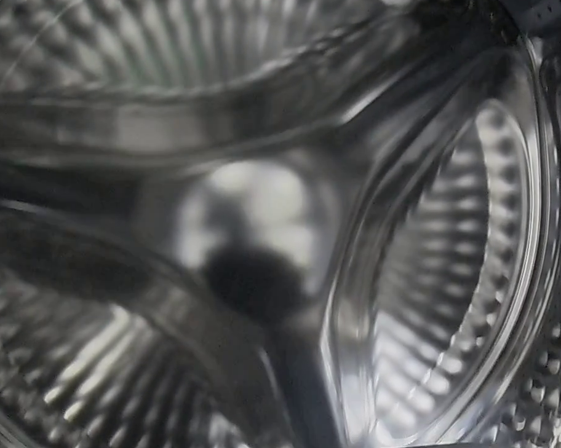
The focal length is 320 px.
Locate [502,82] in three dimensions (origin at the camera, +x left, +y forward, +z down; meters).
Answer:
(-0.166, 0.215, -0.122)

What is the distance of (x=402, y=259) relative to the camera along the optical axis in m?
0.196

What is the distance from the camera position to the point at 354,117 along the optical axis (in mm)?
181

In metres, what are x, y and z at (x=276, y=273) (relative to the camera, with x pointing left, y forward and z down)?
(0.002, 0.169, 0.026)

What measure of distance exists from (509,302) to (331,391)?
0.199m

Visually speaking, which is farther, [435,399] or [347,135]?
[435,399]

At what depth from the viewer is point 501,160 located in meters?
0.238

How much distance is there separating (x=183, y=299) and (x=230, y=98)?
0.358 feet

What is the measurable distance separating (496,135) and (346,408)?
0.802 feet

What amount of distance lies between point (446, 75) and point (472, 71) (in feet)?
0.092

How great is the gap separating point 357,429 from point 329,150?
0.183 meters

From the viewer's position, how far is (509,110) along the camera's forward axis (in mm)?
223

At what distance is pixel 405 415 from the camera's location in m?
0.219

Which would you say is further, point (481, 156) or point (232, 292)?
point (481, 156)

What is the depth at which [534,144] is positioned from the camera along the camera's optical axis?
22.8 centimetres

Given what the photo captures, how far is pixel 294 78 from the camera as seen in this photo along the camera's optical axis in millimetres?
174

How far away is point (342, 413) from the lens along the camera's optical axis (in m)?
0.179

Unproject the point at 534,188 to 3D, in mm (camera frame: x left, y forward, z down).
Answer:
(-225, 241, -45)

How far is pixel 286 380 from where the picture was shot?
0.558 ft

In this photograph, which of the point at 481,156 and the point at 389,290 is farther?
the point at 481,156

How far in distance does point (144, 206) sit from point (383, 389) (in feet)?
0.657
